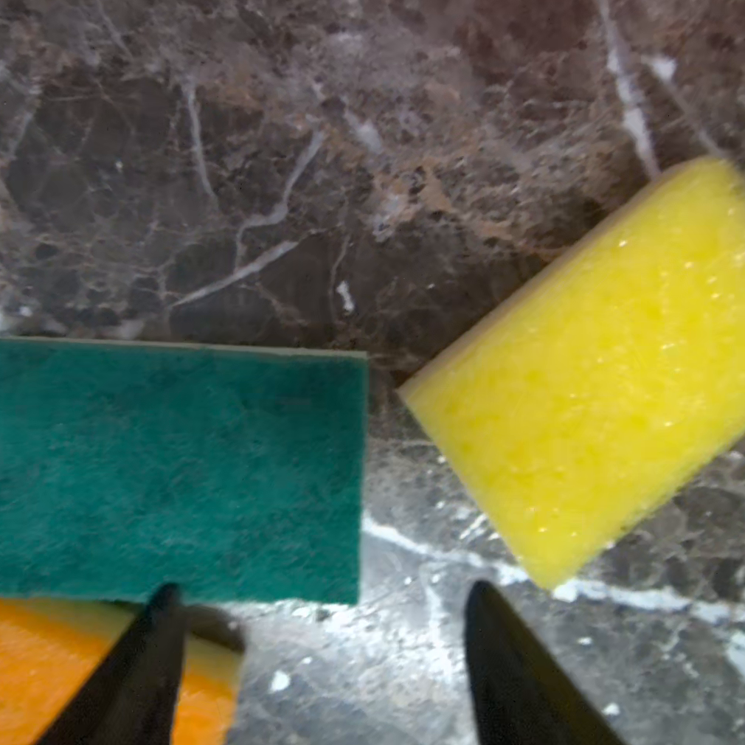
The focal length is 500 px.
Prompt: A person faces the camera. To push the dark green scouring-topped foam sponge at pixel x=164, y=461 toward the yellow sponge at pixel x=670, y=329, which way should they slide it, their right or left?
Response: Left.

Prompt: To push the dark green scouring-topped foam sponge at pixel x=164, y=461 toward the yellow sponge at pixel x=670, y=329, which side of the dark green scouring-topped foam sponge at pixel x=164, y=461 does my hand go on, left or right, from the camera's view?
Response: Left.

